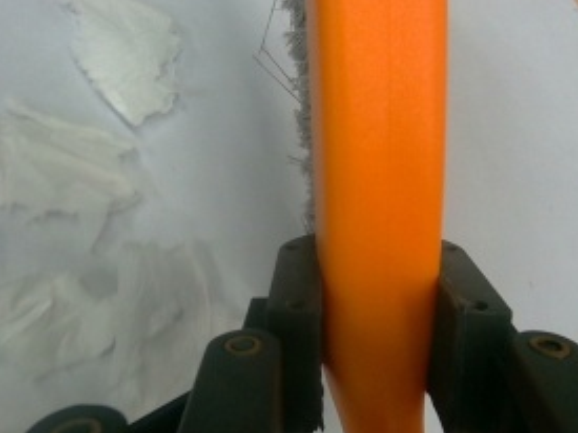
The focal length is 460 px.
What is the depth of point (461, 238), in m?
0.189
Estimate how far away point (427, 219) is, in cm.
8.1
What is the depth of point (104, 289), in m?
0.165
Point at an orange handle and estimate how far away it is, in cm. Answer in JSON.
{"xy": [375, 32], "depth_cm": 7.2}
